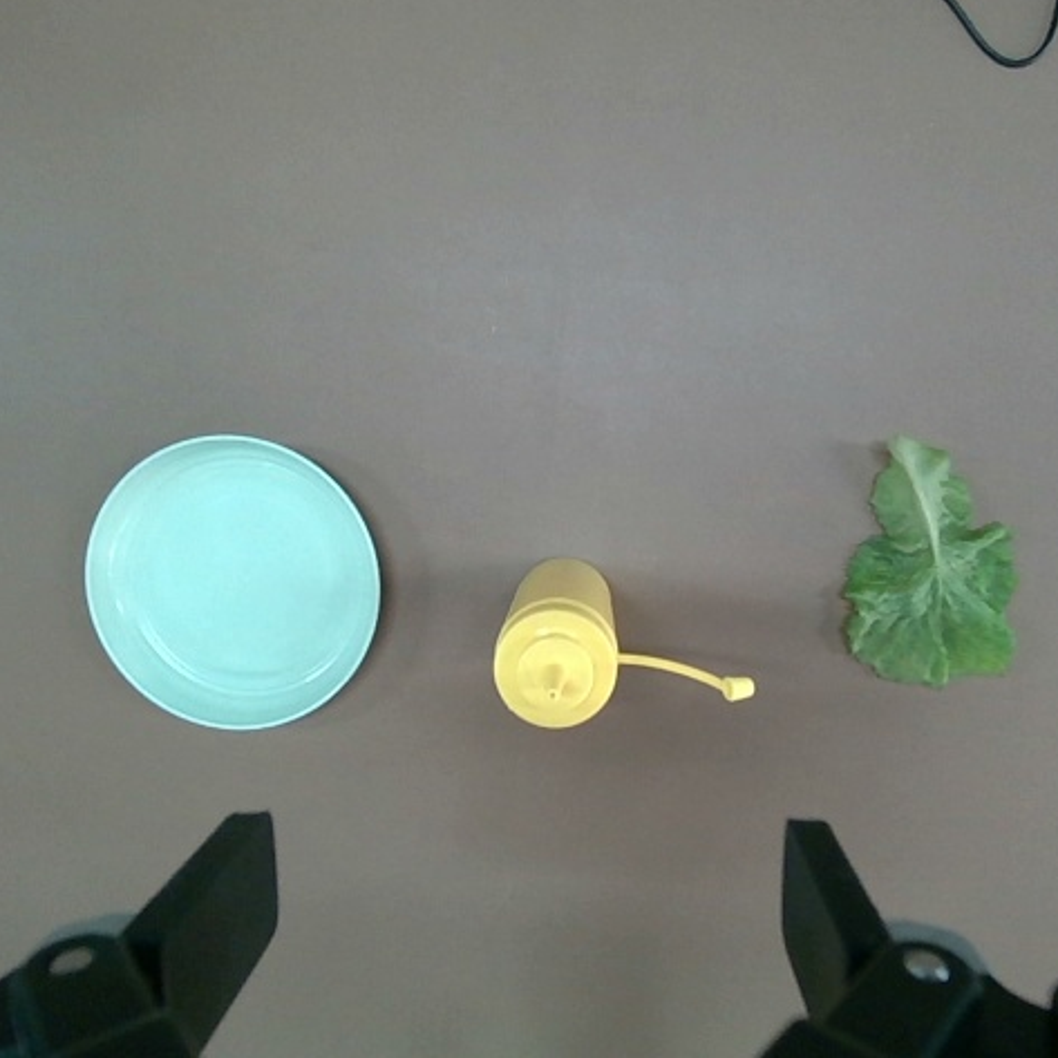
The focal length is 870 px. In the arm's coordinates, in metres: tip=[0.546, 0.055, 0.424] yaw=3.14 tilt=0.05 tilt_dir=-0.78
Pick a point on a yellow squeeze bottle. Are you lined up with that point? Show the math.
Yellow squeeze bottle: pixel (558, 654)
Going straight down, the gripper lands at: (594, 559)
Error right in the image ≈ -0.014 m
Error up in the image ≈ -0.025 m
Image right, in the arm's axes = (cos(yaw), sin(yaw)) = (cos(3.14), sin(3.14)) = (-1.000, 0.002)
Image up, in the arm's axes = (-sin(yaw), cos(yaw)) = (-0.002, -1.000)
Move = error right · image right + error up · image up = -0.014 · (-1.000, 0.002) + (-0.025) · (-0.002, -1.000) = (0.014, 0.025) m
Target = tip + move = (0.546, 0.055) + (0.014, 0.025) = (0.560, 0.080) m
Distance to move = √(0.014² + 0.025²) = 0.029 m
Lined up (within 0.02 m)? 0.029 ≥ 0.02, so no
